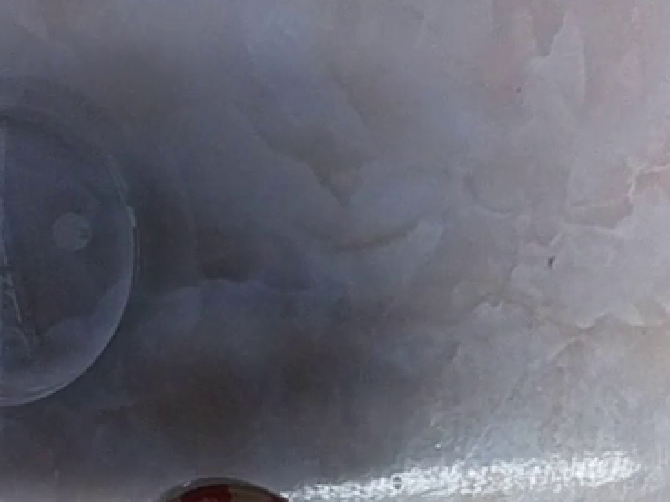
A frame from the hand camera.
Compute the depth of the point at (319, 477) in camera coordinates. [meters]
around 0.136 m
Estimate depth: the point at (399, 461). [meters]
around 0.139 m
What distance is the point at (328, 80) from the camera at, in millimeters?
around 130 mm
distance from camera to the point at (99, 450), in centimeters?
around 12.7 cm
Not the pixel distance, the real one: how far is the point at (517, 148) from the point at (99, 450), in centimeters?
around 11.3 cm
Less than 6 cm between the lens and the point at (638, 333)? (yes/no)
no
